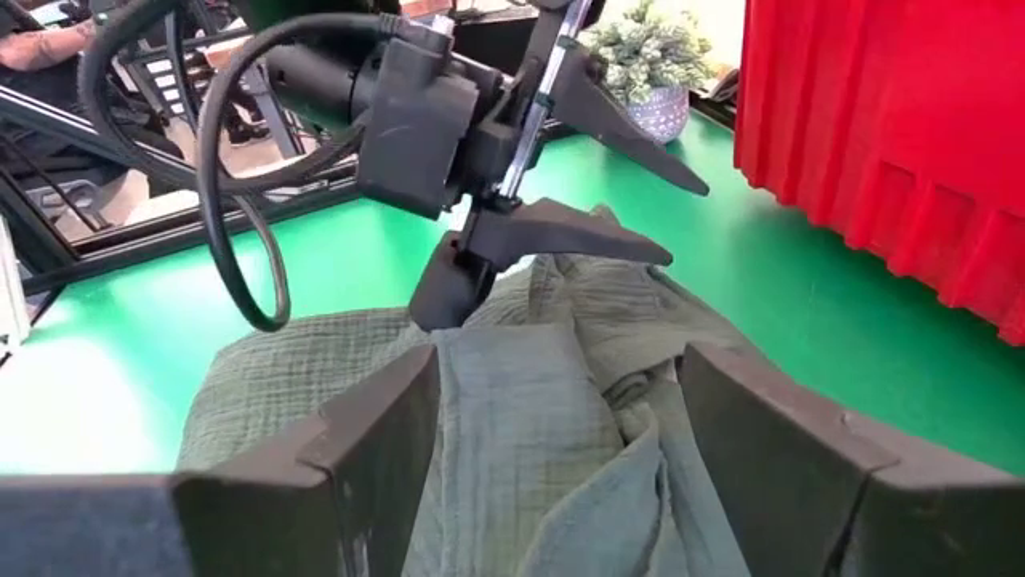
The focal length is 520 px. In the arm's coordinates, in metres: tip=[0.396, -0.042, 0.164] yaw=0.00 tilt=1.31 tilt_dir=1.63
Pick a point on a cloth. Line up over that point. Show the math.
Cloth: at (529, 399)
Spot straight below the gripper: below the picture
Error right in the picture ≈ -0.023 m
Error up in the picture ≈ 0.094 m
Picture right, in the arm's axes = (cos(yaw), sin(yaw)) = (cos(0.00), sin(0.00)) = (1.000, 0.000)
Picture up, in the arm's axes = (-sin(yaw), cos(yaw)) = (0.000, 1.000)
Move = error right × picture right + error up × picture up = -0.023 × (1.000, 0.000) + 0.094 × (0.000, 1.000) = (-0.023, 0.094) m
Target = tip + move = (0.396, -0.042) + (-0.023, 0.094) = (0.373, 0.052) m
Length of the move = √((-0.023)² + 0.094²) = 0.097 m
Lined up already (within 0.02 m)? 0.097 ≥ 0.02, so no
